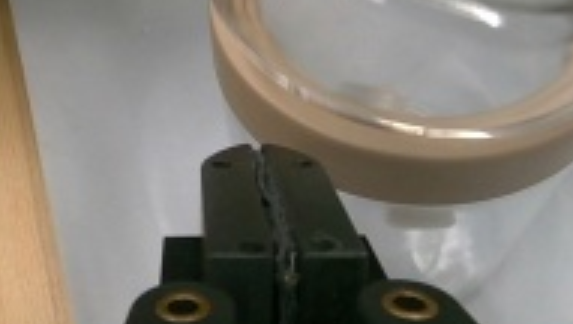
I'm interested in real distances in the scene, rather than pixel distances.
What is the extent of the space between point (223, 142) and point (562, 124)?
0.406 ft

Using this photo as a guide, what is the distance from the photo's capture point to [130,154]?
214 mm

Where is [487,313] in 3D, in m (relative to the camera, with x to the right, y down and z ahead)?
(0.054, 0.041, 0.187)

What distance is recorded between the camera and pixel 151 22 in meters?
0.243

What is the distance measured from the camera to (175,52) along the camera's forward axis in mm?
236

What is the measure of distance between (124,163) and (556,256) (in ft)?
0.436

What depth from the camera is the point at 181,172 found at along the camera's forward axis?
0.211 metres

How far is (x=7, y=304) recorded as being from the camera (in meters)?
0.192

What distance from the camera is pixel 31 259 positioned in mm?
200

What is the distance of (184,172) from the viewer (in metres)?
0.210

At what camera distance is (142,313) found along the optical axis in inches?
2.73

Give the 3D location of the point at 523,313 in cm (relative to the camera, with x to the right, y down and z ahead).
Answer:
(6.3, 4.1, 18.7)

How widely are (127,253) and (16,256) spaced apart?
0.126 feet

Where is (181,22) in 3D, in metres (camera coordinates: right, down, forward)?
(-0.040, -0.053, 0.243)

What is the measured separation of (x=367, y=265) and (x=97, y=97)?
16.9 centimetres

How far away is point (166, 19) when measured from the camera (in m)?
0.244
